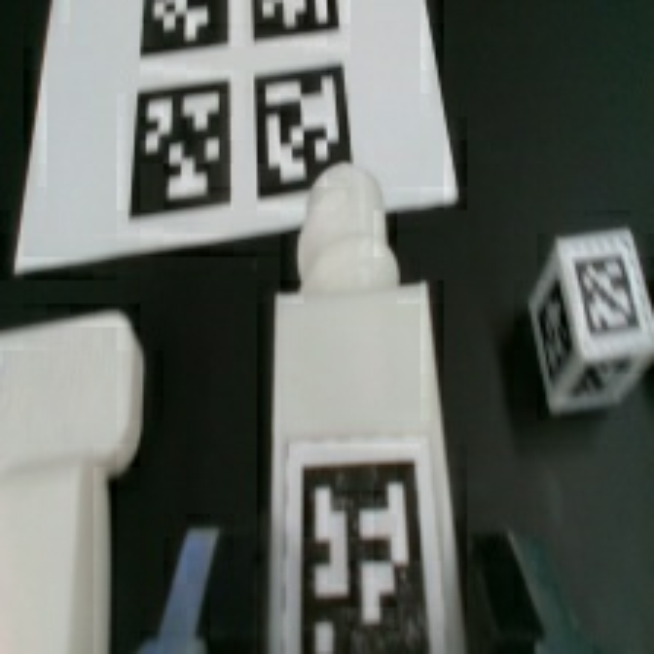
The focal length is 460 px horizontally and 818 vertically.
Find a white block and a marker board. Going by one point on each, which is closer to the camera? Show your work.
White block: pixel (65, 468), depth ≈ 17.1 cm
Marker board: pixel (235, 118), depth ≈ 23.7 cm
Compare the depths: 17.1 < 23.7
Closer: white block
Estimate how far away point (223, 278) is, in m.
0.21
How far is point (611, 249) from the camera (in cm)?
18.2
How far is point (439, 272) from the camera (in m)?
0.21
